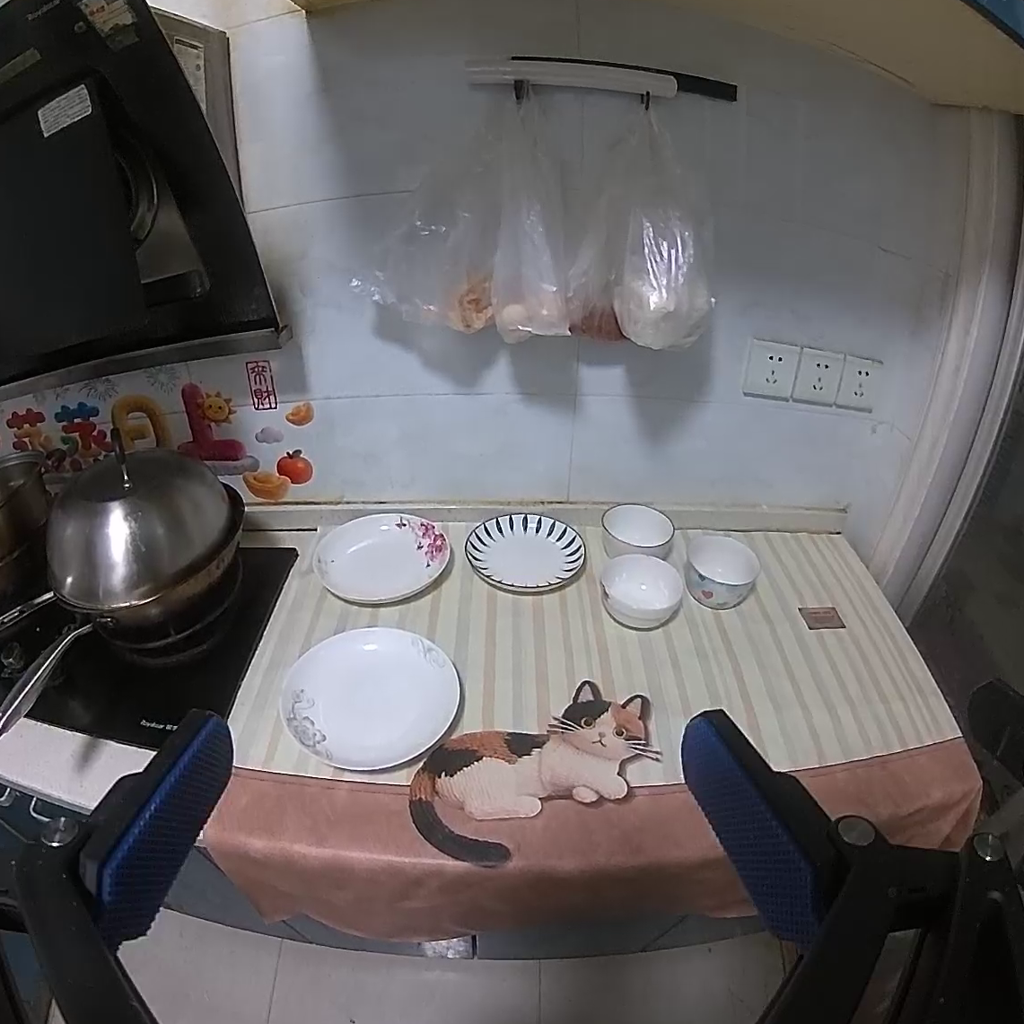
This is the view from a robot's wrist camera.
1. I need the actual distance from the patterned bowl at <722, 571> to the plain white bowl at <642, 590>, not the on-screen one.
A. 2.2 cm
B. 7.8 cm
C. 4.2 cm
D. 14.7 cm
D. 14.7 cm
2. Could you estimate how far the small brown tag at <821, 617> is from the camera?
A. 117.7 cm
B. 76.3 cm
B. 76.3 cm
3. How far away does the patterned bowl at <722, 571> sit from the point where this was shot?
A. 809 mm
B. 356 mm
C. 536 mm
A. 809 mm
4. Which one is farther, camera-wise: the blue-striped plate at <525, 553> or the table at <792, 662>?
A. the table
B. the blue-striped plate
B. the blue-striped plate
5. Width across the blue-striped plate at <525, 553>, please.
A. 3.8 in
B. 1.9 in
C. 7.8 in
C. 7.8 in
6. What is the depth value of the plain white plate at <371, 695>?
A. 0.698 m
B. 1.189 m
A. 0.698 m
